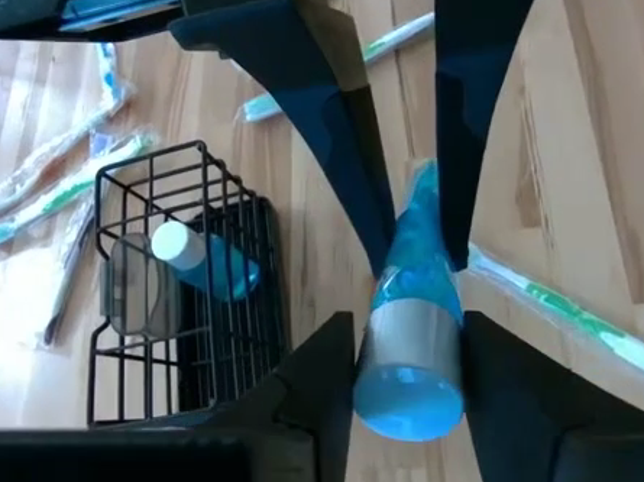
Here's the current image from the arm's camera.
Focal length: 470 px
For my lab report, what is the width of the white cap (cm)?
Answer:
approximately 2.8 centimeters
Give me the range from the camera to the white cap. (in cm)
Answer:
approximately 25.2 centimeters
